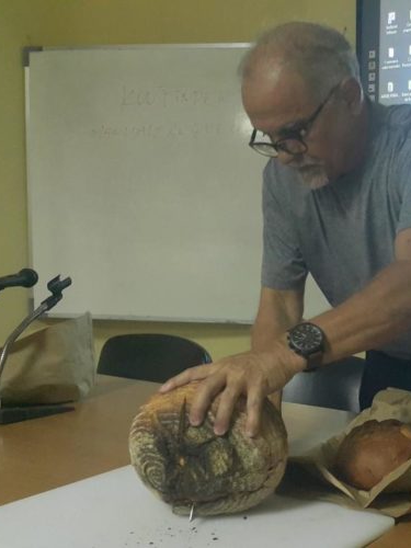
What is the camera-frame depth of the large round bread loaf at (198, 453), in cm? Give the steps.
Opposite edges: (128, 448), (288, 448)
Physical size parallel to the image plane ~ 19.5 cm
Size in the image = 288 - 128 = 160 px
Focal length ~ 740 px
Distance = focal length * physical size / size in the image = 740 * 19.5 / 160 = 90.2 cm
